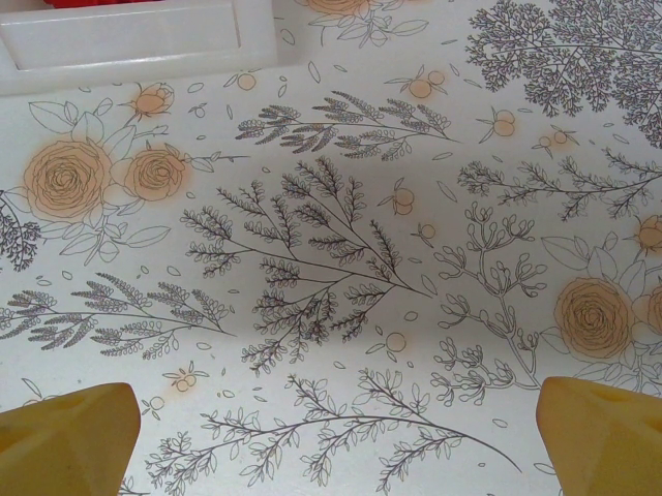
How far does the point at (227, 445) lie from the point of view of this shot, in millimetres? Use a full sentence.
The point at (227, 445) has a depth from the camera of 173 mm.
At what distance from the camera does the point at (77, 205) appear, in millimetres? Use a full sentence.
The z-distance from the camera to the point at (77, 205) is 188 mm.
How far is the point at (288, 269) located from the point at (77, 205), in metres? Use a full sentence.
The actual distance between the point at (288, 269) and the point at (77, 205) is close to 0.104 m.
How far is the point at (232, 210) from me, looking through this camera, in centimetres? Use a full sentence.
The depth of the point at (232, 210) is 19.2 cm.
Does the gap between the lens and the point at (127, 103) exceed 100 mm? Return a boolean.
True
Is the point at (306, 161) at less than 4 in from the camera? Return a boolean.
False
